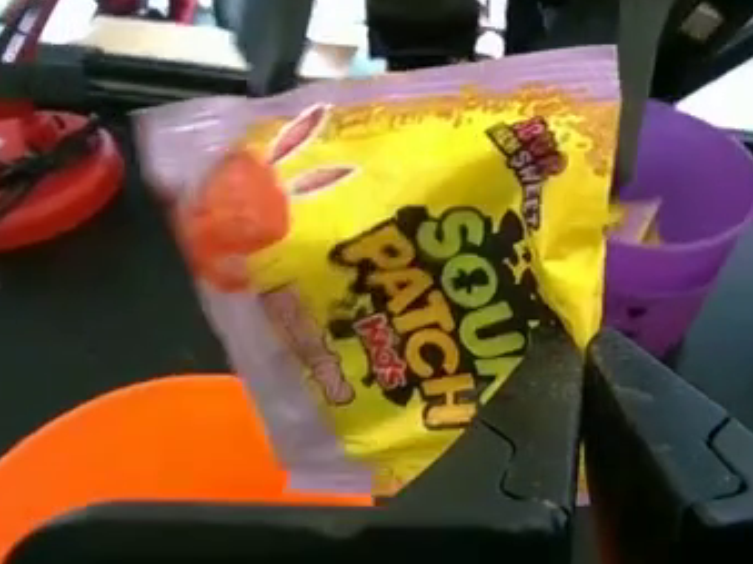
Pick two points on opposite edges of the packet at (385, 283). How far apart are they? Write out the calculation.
Physical size: about 6.1 cm
Edge pixels: (205, 308), (603, 254)
Apparent size = sqrt((603 - 205)^2 + (308 - 254)^2) = 402 px
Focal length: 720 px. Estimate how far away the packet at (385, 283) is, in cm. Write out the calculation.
Depth = focal length * physical size / apparent size = 720 * 6.1 / 402 = 10.9 cm
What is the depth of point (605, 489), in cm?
8.0
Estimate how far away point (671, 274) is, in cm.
37.7
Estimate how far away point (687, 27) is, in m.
0.199
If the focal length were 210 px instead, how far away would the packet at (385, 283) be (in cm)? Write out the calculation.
Depth = focal length * physical size / apparent size = 210 * 6.1 / 402 = 3.2 cm
